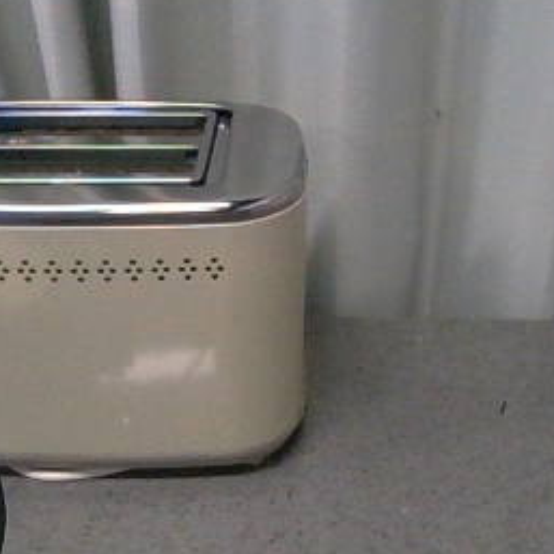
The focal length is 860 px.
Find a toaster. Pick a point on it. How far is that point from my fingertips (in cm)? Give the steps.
Where the fingertips would meet: at (335, 483), depth ≈ 10.0 cm
Toaster: at (78, 270), depth ≈ 43.2 cm
Ahead = object depth − fingertip depth = 43.2 − 10.0 = 33.2 cm
Right of the fingertips ≈ -10.3 cm
Down from the fingertips ≈ -3.3 cm
Straight-line distance = √(ahead² + right² + down²) = √(33.2² + (-10.3)² + (-3.3)²) = 34.9 cm
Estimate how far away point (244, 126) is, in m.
0.509
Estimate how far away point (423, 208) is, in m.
0.669
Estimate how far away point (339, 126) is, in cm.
60.6
